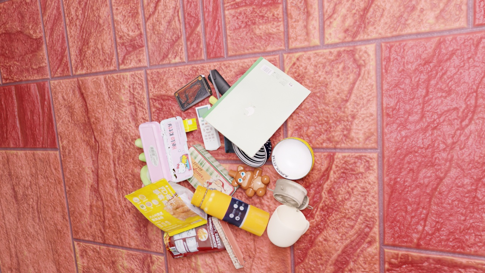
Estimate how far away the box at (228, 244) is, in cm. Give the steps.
Opposite edges: (215, 217), (240, 268)
Physical size ≈ 18.1 cm
Size in the image = √((240 − 215)² + (268 − 217)²) = 57 px
Focal length ≈ 350 px
Distance = focal length × physical size ÷ size in the image = 350 × 18.1 ÷ 57 = 111.1 cm
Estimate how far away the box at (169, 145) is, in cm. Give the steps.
Opposite edges: (163, 119), (176, 182)
Physical size ≈ 19.7 cm
Size in the image = √((176 − 163)² + (182 − 119)²) = 64 px
Distance = focal length × physical size ÷ size in the image = 350 × 19.7 ÷ 64 = 107.7 cm
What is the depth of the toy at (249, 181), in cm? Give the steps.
Opposite edges: (231, 181), (270, 181)
Physical size ≈ 11.5 cm
Size in the image = 270 − 231 = 39 px
Distance = focal length × physical size ÷ size in the image = 350 × 11.5 ÷ 39 = 103.2 cm
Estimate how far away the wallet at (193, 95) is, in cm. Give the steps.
Opposite edges: (177, 101), (208, 83)
Physical size ≈ 11.7 cm
Size in the image = √((208 − 177)² + (101 − 83)²) = 36 px
Distance = focal length × physical size ÷ size in the image = 350 × 11.7 ÷ 36 = 113.7 cm
